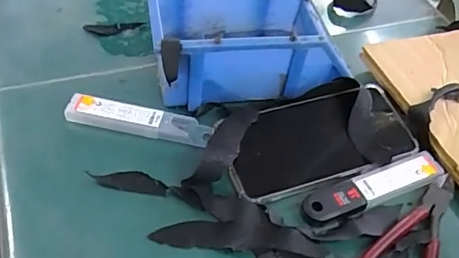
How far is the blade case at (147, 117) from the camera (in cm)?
39.7
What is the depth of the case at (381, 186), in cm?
37.4
